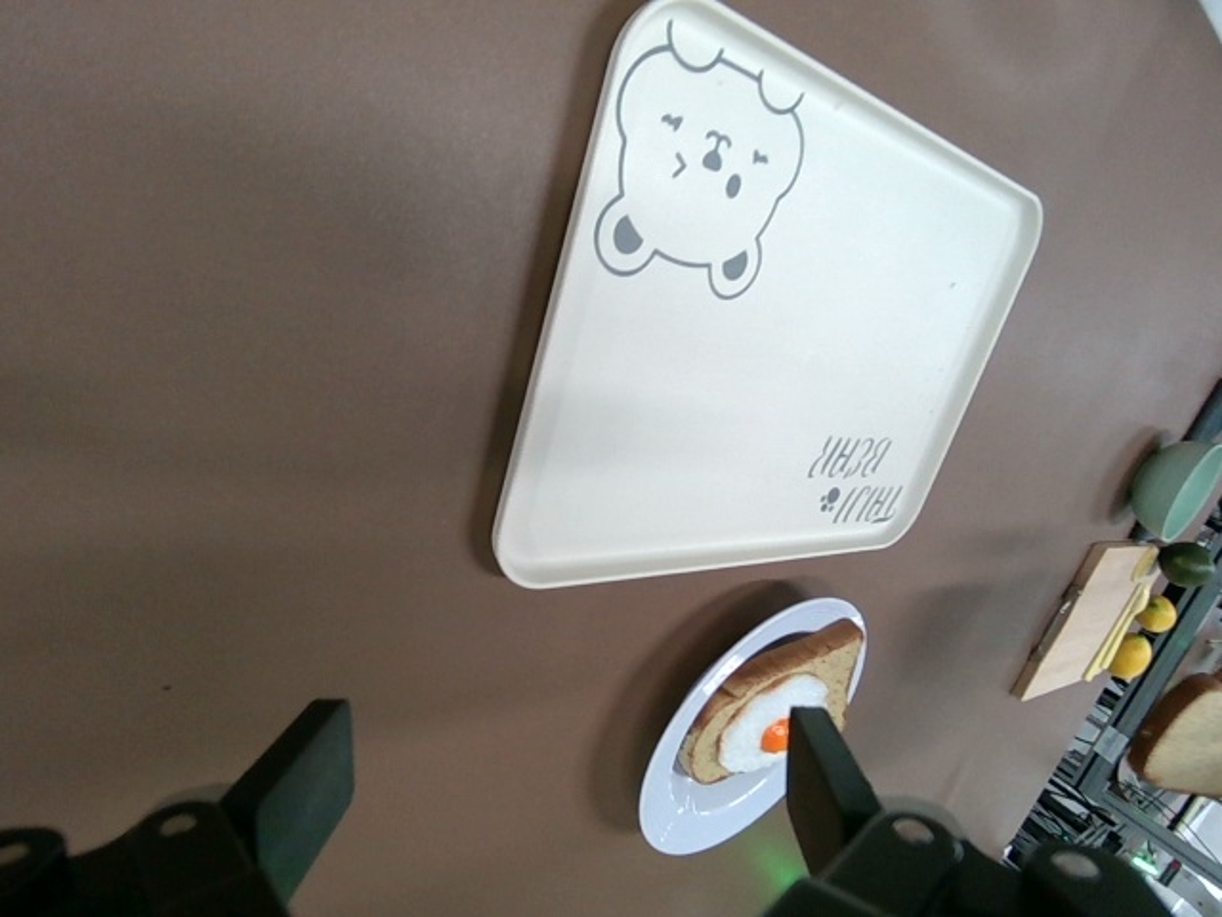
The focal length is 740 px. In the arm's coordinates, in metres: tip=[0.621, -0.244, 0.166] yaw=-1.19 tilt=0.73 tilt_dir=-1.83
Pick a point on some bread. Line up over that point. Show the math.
Bread: at (825, 654)
Where the gripper would land: (333, 460)
Offset right in the picture: about 0.282 m
Offset up in the picture: about -0.227 m
Picture right, in the arm's axes = (cos(yaw), sin(yaw)) = (cos(-1.19), sin(-1.19)) = (0.372, -0.928)
Picture up, in the arm's axes = (-sin(yaw), cos(yaw)) = (0.928, 0.372)
Move = offset right * picture right + offset up * picture up = 0.282 * (0.372, -0.928) + (-0.227) * (0.928, 0.372) = (-0.106, -0.346) m
New position = tip + move = (0.621, -0.244) + (-0.106, -0.346) = (0.515, -0.590) m
Distance to move = sqrt((-0.106)^2 + (-0.346)^2) = 0.362 m
Lined up to begin with (within 0.02 m)? 0.362 >= 0.02, so no
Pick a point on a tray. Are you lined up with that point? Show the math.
Tray: at (791, 272)
Where the gripper would land: (333, 460)
Offset right in the picture: about 0.247 m
Offset up in the picture: about 0.035 m
Picture right, in the arm's axes = (cos(yaw), sin(yaw)) = (cos(-1.19), sin(-1.19)) = (0.372, -0.928)
Picture up, in the arm's axes = (-sin(yaw), cos(yaw)) = (0.928, 0.372)
Move = offset right * picture right + offset up * picture up = 0.247 * (0.372, -0.928) + 0.035 * (0.928, 0.372) = (0.124, -0.216) m
New position = tip + move = (0.621, -0.244) + (0.124, -0.216) = (0.745, -0.460) m
Distance to move = sqrt(0.124^2 + (-0.216)^2) = 0.249 m
Lined up (within 0.02 m)? 0.249 >= 0.02, so no
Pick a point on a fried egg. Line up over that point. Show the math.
Fried egg: at (753, 744)
Where the gripper would land: (333, 460)
Offset right in the picture: about 0.226 m
Offset up in the picture: about -0.284 m
Picture right, in the arm's axes = (cos(yaw), sin(yaw)) = (cos(-1.19), sin(-1.19)) = (0.372, -0.928)
Picture up, in the arm's axes = (-sin(yaw), cos(yaw)) = (0.928, 0.372)
Move = offset right * picture right + offset up * picture up = 0.226 * (0.372, -0.928) + (-0.284) * (0.928, 0.372) = (-0.179, -0.315) m
New position = tip + move = (0.621, -0.244) + (-0.179, -0.315) = (0.442, -0.559) m
Distance to move = sqrt((-0.179)^2 + (-0.315)^2) = 0.362 m
Lined up to begin with (within 0.02 m)? 0.362 >= 0.02, so no
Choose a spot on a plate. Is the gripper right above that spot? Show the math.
Plate: at (690, 816)
Where the gripper would land: (333, 460)
Offset right in the picture: about 0.183 m
Offset up in the picture: about -0.345 m
Picture right, in the arm's axes = (cos(yaw), sin(yaw)) = (cos(-1.19), sin(-1.19)) = (0.372, -0.928)
Picture up, in the arm's axes = (-sin(yaw), cos(yaw)) = (0.928, 0.372)
Move = offset right * picture right + offset up * picture up = 0.183 * (0.372, -0.928) + (-0.345) * (0.928, 0.372) = (-0.252, -0.298) m
New position = tip + move = (0.621, -0.244) + (-0.252, -0.298) = (0.369, -0.542) m
Distance to move = sqrt((-0.252)^2 + (-0.298)^2) = 0.390 m
Lined up (within 0.02 m)? 0.390 >= 0.02, so no
